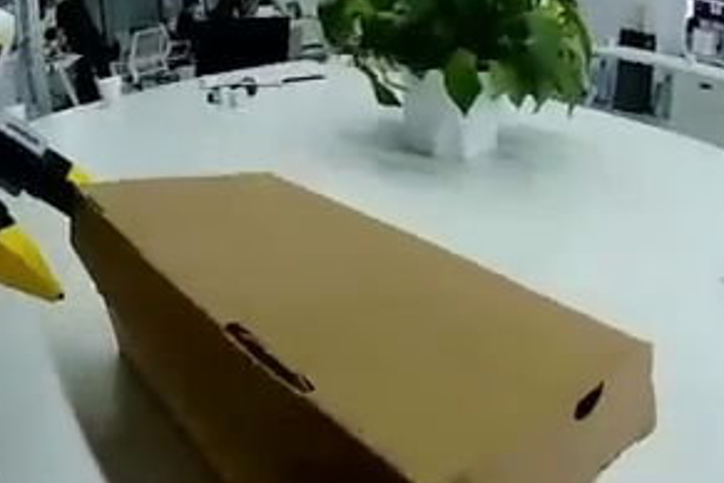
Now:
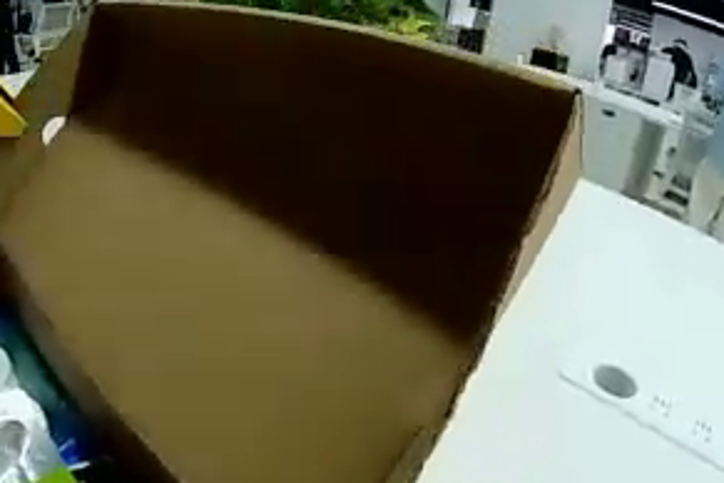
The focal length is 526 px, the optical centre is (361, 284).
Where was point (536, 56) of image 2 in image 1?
[624, 36]
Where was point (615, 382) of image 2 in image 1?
out of view
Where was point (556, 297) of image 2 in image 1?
[705, 229]
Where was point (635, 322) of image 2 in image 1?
out of view
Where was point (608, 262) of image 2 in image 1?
out of view
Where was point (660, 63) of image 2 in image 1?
out of view
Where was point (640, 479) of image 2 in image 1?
out of view
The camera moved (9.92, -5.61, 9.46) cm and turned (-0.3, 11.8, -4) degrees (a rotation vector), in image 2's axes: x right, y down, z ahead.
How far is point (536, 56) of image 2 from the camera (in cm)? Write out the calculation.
Match in image 1: (624, 36)
Lens distortion: too large to triangulate
Depth ≈ 472.3 cm
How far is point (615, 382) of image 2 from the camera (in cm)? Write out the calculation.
Match in image 1: out of view, so can't triangulate
Depth ≈ 38.7 cm
